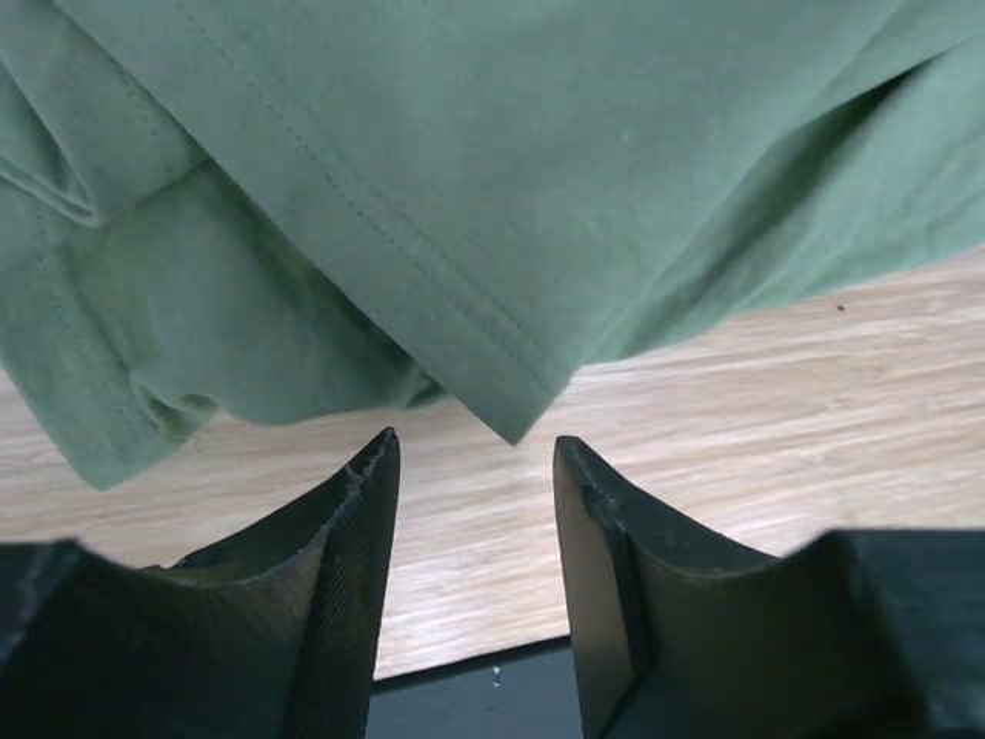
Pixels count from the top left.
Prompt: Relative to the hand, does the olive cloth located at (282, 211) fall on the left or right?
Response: left

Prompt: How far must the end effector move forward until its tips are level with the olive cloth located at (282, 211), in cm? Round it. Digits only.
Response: 3

